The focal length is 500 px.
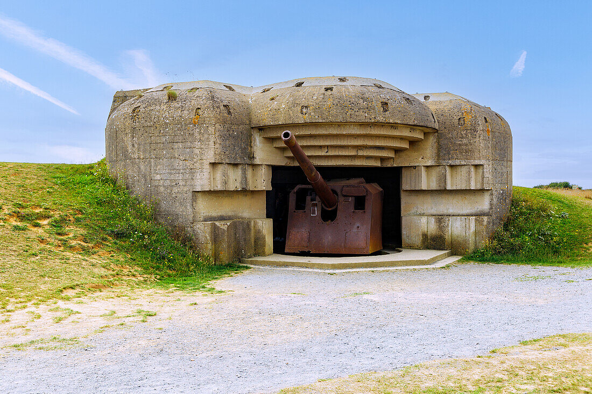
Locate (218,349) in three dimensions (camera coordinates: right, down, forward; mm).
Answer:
(-666, 1317, 4312)

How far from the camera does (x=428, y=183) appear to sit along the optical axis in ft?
38.8

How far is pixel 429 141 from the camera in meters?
11.7

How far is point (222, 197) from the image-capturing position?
10555 millimetres

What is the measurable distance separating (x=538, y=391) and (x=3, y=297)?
5.88m

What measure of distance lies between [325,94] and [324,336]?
658cm

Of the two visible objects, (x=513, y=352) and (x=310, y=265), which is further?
(x=310, y=265)

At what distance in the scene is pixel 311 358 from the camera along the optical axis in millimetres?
3939

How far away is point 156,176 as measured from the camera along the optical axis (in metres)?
10.3

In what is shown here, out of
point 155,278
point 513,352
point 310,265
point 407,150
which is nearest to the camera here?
point 513,352

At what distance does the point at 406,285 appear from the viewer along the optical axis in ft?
25.9

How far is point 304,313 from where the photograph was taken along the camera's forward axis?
5656mm

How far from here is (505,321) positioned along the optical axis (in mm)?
5027

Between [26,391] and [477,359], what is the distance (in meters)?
3.17

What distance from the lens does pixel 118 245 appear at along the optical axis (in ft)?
29.6

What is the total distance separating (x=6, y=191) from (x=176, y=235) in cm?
348

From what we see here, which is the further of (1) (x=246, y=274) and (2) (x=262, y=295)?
(1) (x=246, y=274)

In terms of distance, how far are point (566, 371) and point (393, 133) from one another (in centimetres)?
780

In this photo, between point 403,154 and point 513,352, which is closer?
point 513,352

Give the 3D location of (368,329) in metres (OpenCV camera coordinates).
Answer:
(0.70, 1.29, 4.87)

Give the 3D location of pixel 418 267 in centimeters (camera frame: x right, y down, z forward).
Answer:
(237, 137, 968)

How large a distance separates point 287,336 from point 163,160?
6464 mm

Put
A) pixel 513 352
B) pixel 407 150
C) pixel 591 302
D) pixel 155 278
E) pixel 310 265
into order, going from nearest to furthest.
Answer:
pixel 513 352 < pixel 591 302 < pixel 155 278 < pixel 310 265 < pixel 407 150
